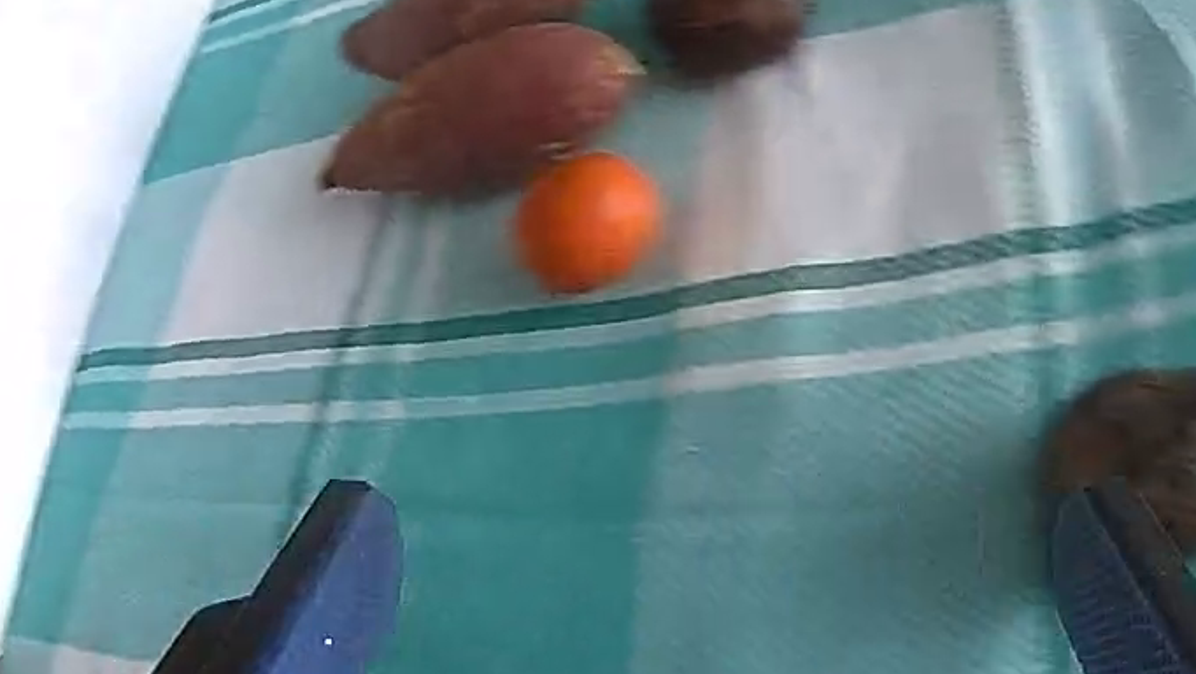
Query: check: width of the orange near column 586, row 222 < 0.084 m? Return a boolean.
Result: true
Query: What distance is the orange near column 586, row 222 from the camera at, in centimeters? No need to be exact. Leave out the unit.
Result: 24
